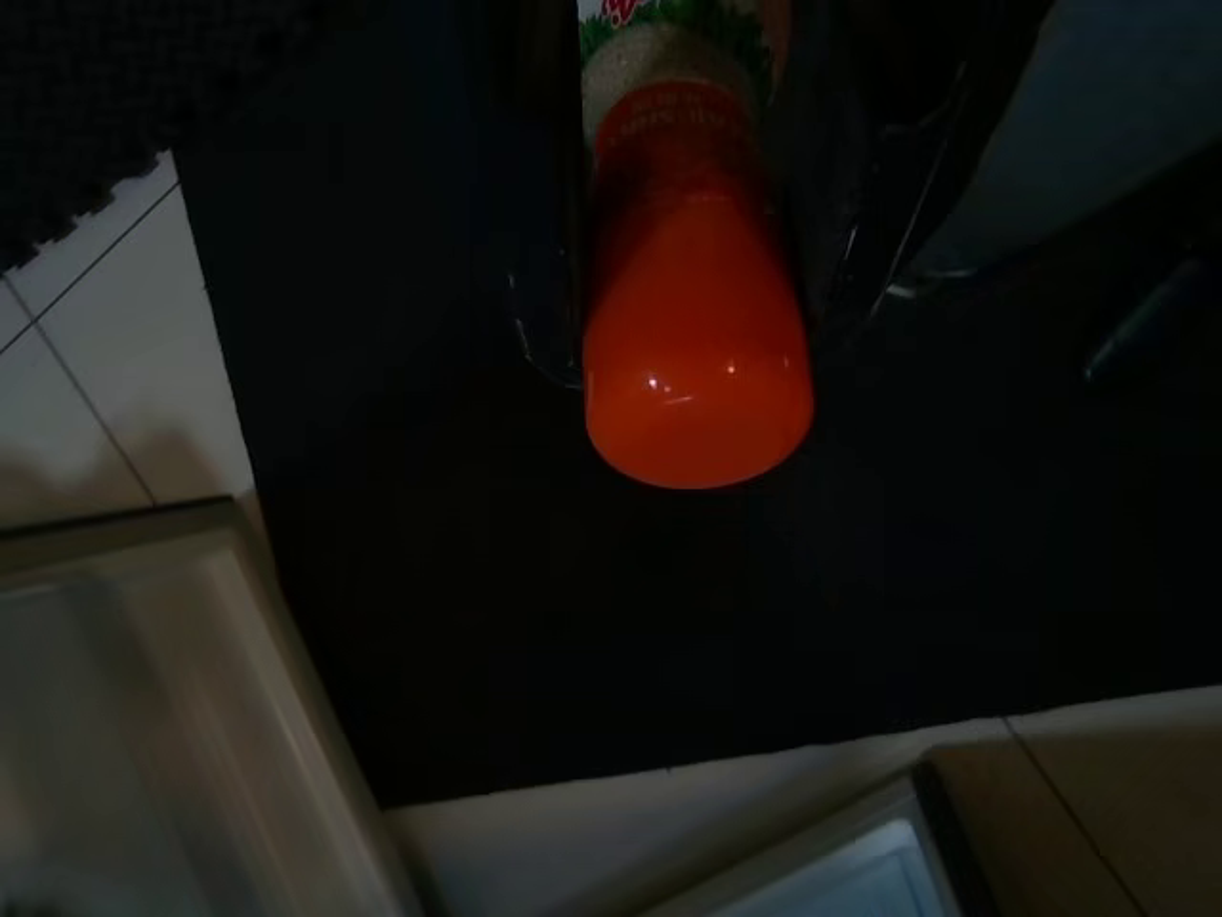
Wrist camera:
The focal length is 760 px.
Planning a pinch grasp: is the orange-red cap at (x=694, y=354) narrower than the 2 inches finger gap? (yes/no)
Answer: yes
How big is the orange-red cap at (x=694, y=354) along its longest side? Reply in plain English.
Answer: The maximum extent of the orange-red cap at (x=694, y=354) is roughly 1.9 inches.
